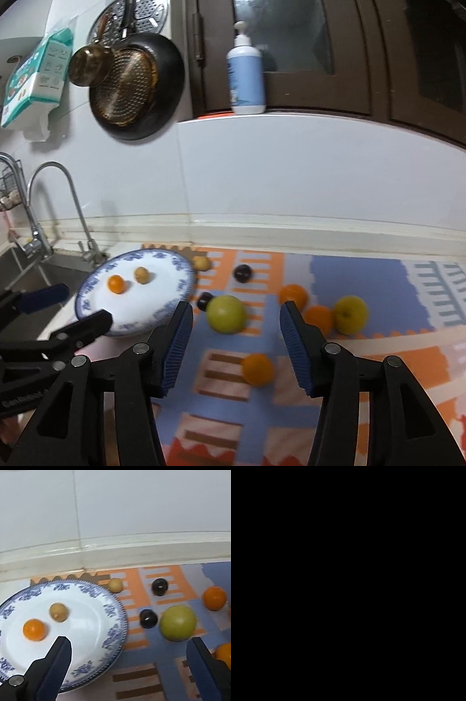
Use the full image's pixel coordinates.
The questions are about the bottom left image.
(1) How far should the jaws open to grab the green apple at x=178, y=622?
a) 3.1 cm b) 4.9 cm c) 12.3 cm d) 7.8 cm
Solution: b) 4.9 cm
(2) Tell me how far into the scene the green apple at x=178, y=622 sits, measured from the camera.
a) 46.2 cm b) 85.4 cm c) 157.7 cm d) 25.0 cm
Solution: d) 25.0 cm
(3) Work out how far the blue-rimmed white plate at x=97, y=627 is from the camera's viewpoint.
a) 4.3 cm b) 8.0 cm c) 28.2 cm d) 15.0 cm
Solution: c) 28.2 cm
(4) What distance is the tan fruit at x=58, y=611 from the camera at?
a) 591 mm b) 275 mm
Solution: b) 275 mm
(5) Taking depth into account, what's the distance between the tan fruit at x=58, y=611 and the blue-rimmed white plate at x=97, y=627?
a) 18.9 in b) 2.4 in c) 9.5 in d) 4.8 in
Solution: b) 2.4 in
